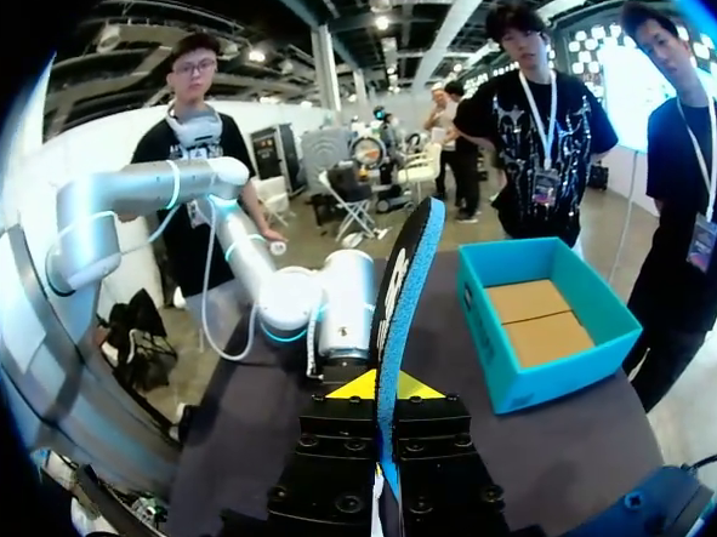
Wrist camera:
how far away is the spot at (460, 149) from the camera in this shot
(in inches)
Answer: 95.7 inches
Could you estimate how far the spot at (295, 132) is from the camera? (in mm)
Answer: 5177 millimetres
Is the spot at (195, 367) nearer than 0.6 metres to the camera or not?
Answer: no
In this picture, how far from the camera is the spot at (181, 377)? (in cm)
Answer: 152.4 centimetres
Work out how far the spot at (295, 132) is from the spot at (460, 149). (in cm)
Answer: 418.2 centimetres
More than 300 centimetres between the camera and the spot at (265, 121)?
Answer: yes
